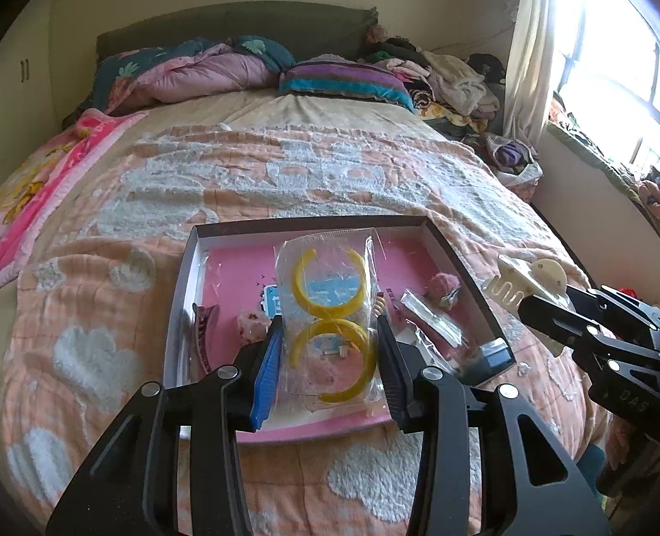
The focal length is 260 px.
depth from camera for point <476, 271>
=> Around 32.4 cm.
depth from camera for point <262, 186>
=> Around 40.4 cm.
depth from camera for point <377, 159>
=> Around 53.9 cm.
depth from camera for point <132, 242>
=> Around 26.6 cm.
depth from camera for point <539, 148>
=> Around 121.0 cm.
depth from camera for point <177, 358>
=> Around 18.2 cm.
